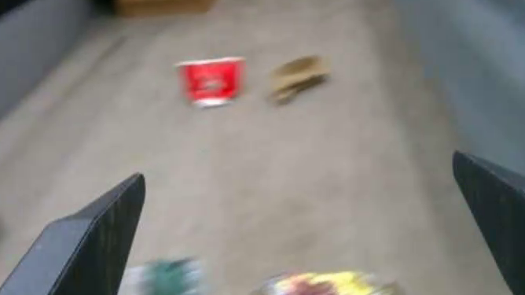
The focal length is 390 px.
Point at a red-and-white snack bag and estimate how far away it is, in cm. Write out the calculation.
Pixel: (211, 80)
Endpoints: (185, 85), (241, 80)
Span in pixels = sqrt((241 - 185)^2 + (85 - 80)^2) = 56 px
True span ≈ 15.4 cm
Depth = focal length * true span / span in pixels = 390 * 15.4 / 56 = 107.2 cm
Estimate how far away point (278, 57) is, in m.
1.271
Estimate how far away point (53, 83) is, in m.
1.263
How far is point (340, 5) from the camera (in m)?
1.604
